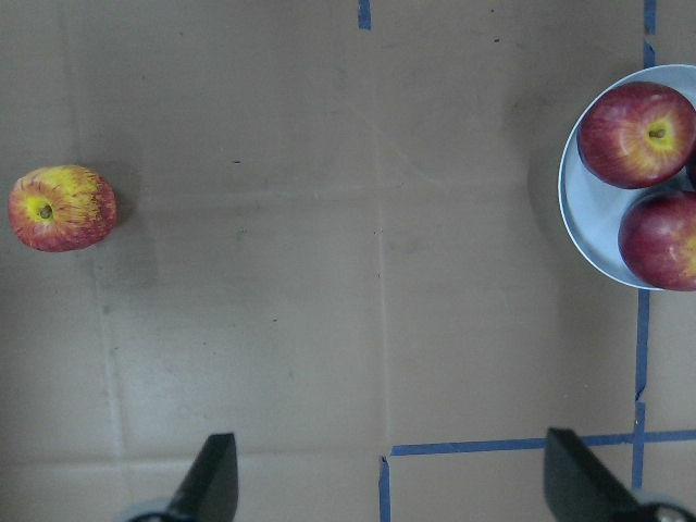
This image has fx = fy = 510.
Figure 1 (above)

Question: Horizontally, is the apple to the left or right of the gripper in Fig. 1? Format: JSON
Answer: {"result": "left"}

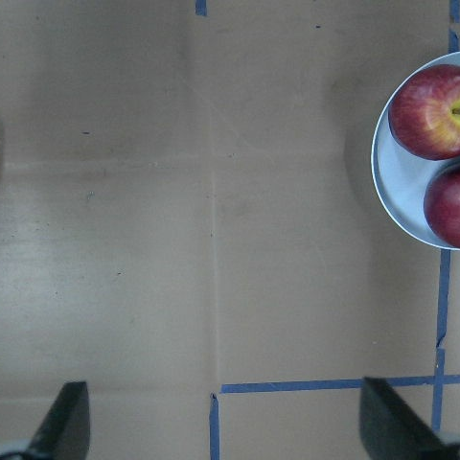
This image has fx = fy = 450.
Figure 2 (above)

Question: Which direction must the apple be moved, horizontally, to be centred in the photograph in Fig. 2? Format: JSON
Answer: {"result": "left"}

